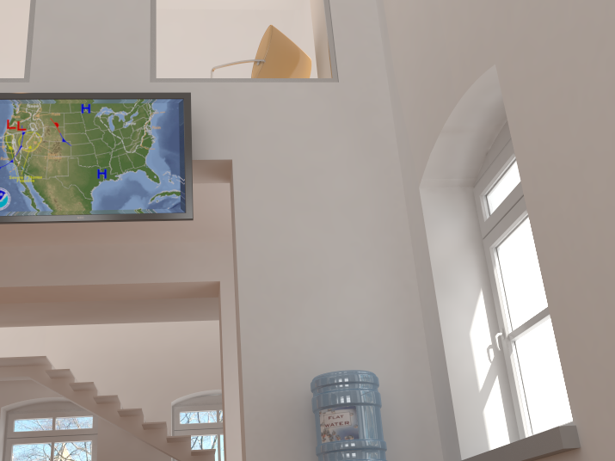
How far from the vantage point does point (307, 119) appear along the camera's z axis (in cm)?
516

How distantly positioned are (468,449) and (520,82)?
200cm

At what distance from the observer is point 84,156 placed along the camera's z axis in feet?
15.3

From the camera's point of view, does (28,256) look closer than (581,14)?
No

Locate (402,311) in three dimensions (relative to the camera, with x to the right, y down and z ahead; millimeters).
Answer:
(582, 497, 4727)

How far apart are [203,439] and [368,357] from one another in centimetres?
857

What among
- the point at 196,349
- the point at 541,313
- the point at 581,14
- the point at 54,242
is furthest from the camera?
the point at 196,349

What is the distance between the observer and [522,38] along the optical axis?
3.25m

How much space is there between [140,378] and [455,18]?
797 cm

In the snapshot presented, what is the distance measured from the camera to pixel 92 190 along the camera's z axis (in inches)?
183

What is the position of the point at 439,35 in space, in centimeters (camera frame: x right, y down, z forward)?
(74, -109, 429)

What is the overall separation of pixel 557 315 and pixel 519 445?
2.00 ft

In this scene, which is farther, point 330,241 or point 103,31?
point 103,31

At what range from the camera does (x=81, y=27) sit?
205 inches

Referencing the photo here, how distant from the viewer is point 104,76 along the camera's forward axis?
5082 millimetres

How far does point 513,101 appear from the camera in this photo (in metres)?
3.36

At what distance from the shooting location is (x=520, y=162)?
3308 millimetres

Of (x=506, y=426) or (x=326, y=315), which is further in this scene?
(x=326, y=315)

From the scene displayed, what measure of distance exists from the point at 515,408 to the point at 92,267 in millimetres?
4293

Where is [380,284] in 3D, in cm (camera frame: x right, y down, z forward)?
(45, 33, 478)

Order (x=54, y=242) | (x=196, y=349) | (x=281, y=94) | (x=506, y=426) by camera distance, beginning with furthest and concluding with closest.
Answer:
(x=196, y=349), (x=54, y=242), (x=281, y=94), (x=506, y=426)

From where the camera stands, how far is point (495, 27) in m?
3.52

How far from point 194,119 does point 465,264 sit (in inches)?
78.2
